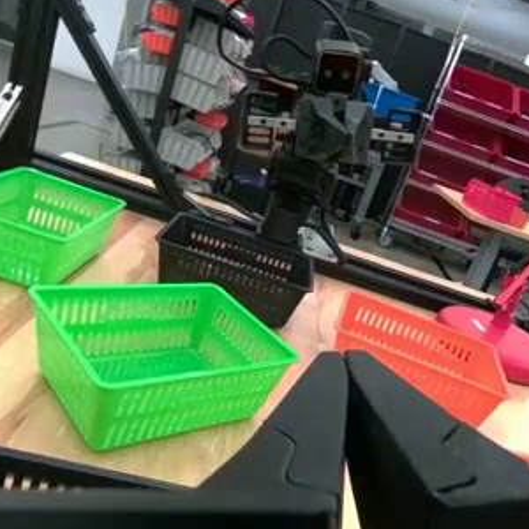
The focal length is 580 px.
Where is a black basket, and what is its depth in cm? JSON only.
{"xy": [224, 263], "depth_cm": 52.5}
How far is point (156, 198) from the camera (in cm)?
76.6
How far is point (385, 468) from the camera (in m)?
0.07
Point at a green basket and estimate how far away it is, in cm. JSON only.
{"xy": [163, 360], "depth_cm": 43.4}
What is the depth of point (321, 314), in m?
0.62
